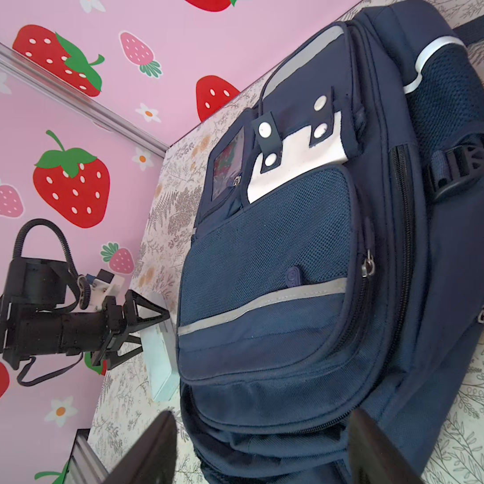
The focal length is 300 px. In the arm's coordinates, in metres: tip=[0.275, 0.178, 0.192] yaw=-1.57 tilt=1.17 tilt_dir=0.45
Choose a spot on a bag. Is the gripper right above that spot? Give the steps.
Bag: at (302, 285)
Spot straight below the gripper: (425, 431)
Error right in the picture: about -0.037 m
Error up in the picture: about 0.084 m
Picture right, in the arm's axes = (cos(yaw), sin(yaw)) = (cos(-1.57), sin(-1.57)) = (0.001, -1.000)
Picture up, in the arm's axes = (-sin(yaw), cos(yaw)) = (1.000, 0.001)
Move = error right * picture right + error up * picture up = -0.037 * (0.001, -1.000) + 0.084 * (1.000, 0.001) = (0.084, 0.037) m
Target = tip + move = (0.275, 0.178) + (0.084, 0.037) = (0.359, 0.215) m
Distance to move = sqrt(0.084^2 + 0.037^2) = 0.092 m
Lined up (within 0.02 m)? 0.092 >= 0.02, so no
